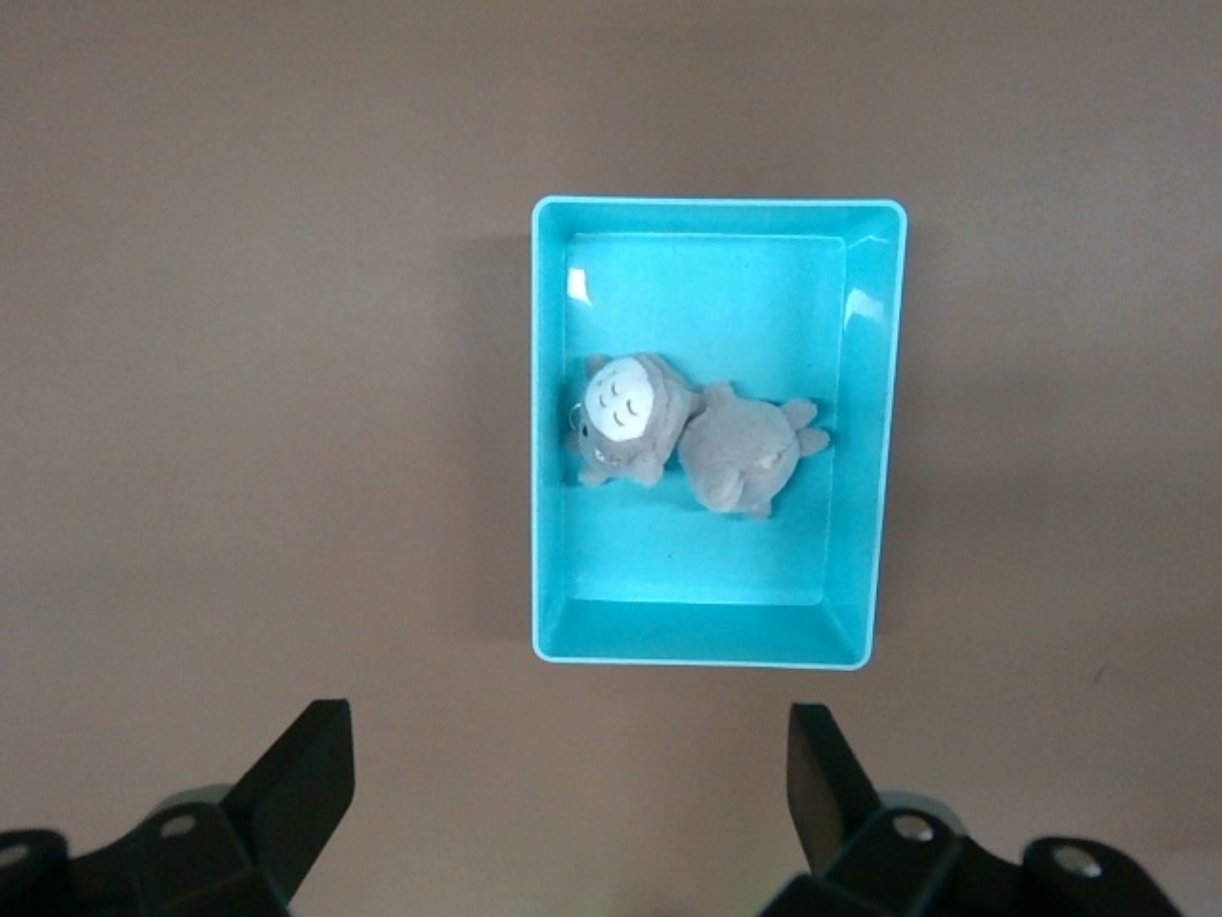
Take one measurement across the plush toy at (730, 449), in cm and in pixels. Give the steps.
Physical size ≈ 8.7 cm
Opposite edges: (681, 439), (797, 463)
Size in pixels = sqrt((797 - 681)^2 + (463 - 439)^2) = 118 px
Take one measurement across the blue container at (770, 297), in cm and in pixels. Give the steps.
Physical size ≈ 32.5 cm
Opposite edges: (714, 664), (720, 202)
Size in pixels = sqrt((720 - 714)^2 + (664 - 202)^2) = 462 px
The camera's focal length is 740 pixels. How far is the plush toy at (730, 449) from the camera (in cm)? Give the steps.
Depth = focal length * physical size / size in pixels = 740 * 8.7 / 118 = 54.6 cm
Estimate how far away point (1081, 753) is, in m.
0.643
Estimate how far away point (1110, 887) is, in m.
0.092
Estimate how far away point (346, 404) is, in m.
0.606
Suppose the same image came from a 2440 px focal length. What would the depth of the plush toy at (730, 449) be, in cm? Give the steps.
Depth = focal length * physical size / size in pixels = 2440 * 8.7 / 118 = 179.9 cm
